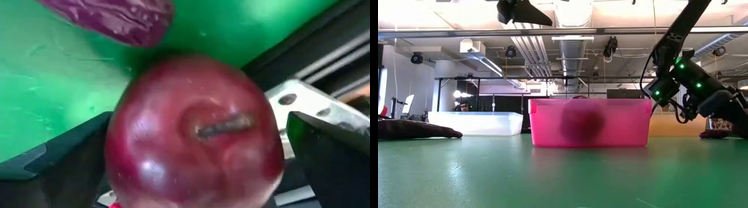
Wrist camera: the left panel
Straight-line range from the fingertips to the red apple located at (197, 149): 0.033 m.
